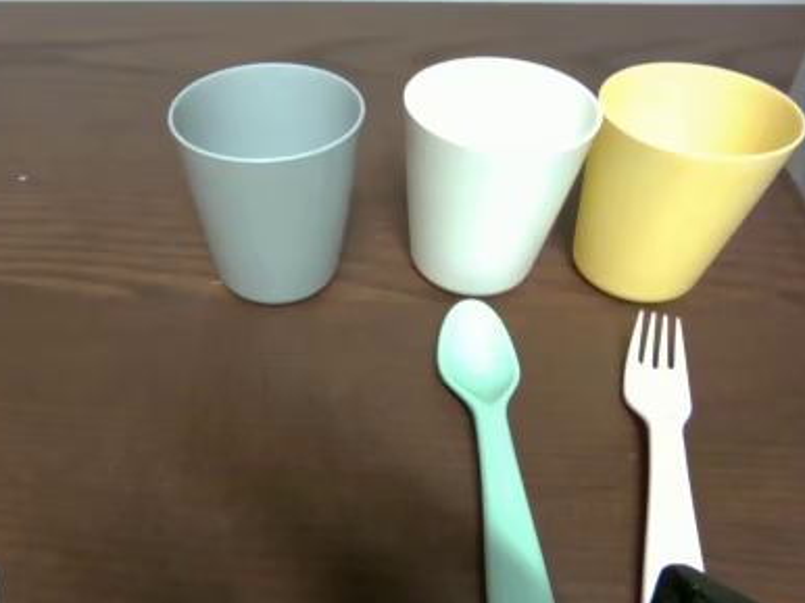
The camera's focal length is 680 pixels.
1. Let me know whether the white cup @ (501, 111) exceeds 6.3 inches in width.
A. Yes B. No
B
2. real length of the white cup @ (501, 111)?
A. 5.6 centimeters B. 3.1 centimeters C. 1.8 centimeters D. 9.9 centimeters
D
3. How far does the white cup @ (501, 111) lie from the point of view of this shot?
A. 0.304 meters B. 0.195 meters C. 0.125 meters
A
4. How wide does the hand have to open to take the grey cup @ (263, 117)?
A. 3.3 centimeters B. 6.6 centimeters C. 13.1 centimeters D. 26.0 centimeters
B
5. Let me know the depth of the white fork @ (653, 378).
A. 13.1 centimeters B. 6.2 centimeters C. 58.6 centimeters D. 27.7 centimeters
D
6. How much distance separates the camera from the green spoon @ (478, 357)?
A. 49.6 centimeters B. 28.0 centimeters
B
